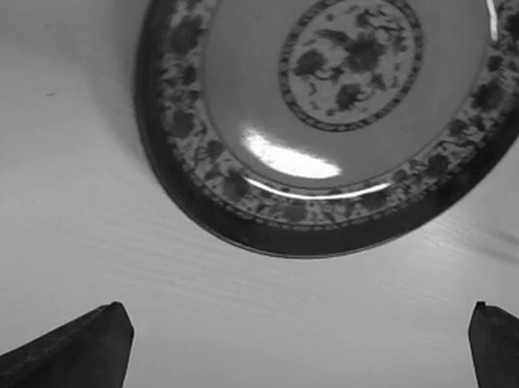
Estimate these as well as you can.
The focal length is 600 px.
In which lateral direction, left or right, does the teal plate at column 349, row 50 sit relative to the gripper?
right

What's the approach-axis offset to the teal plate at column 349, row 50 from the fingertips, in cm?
10

